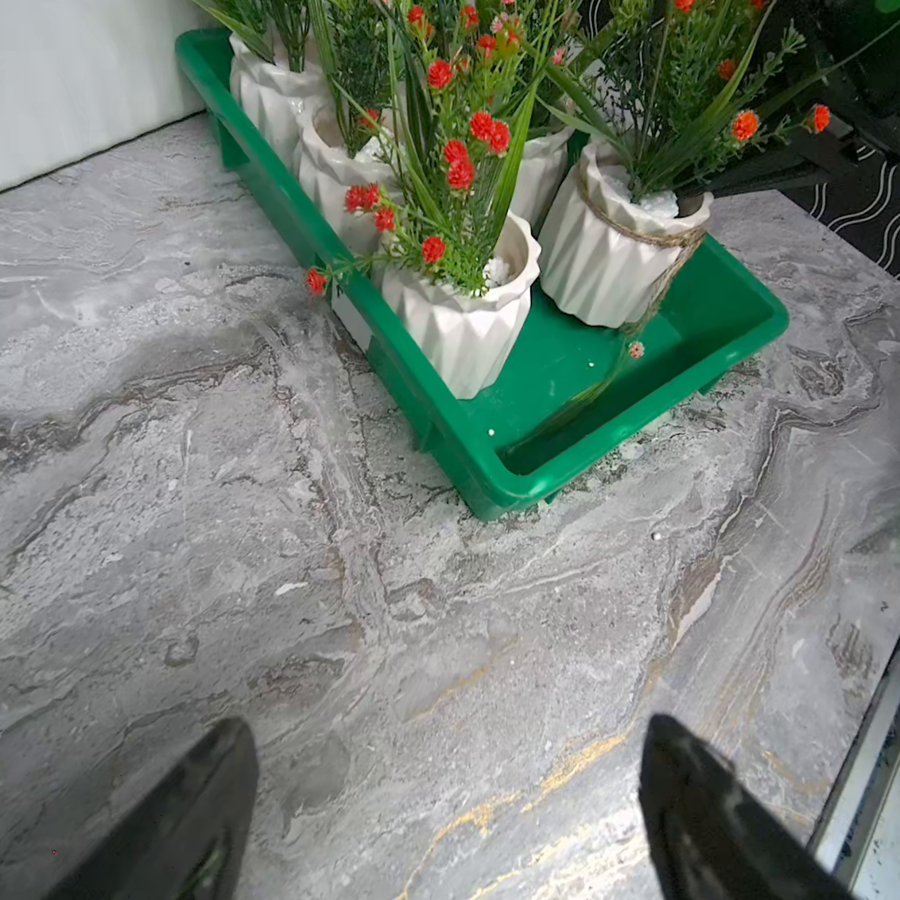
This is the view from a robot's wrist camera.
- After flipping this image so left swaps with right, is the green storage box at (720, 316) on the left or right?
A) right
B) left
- B
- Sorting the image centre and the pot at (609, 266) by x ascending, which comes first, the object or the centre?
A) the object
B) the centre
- B
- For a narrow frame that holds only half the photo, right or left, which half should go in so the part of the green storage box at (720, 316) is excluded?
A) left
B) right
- A
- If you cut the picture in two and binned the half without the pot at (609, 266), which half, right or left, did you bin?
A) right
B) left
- B
